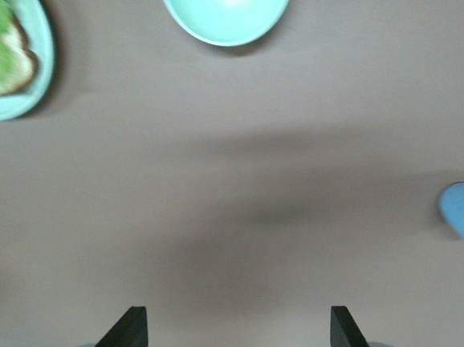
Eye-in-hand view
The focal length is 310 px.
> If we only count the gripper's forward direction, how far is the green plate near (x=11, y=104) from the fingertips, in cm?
24.6 centimeters
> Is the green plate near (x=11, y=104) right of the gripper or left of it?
Left
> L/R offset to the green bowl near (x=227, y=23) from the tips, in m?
0.027 meters to the left
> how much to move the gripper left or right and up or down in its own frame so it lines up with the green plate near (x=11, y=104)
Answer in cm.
30.8 centimeters to the left; 15.9 centimeters up
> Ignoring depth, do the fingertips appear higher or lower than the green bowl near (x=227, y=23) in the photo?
Lower
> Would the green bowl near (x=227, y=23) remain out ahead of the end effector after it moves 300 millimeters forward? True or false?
False
